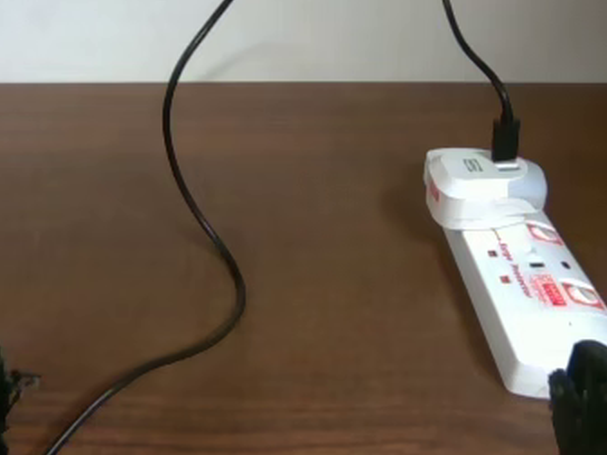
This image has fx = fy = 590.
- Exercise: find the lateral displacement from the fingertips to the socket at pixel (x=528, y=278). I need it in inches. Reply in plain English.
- The side offset from the fingertips to the socket at pixel (x=528, y=278) works out to 5.1 in to the right.
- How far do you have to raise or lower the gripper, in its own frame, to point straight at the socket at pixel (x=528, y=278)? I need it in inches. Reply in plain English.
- The up/down offset of the socket at pixel (x=528, y=278) from the tool axis, in the gripper's own frame, is 4.9 in down.
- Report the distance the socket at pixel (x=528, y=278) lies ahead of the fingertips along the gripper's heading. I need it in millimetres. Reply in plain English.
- Measured along the approach axis, the fingertips are short of the socket at pixel (x=528, y=278) by 190 mm.
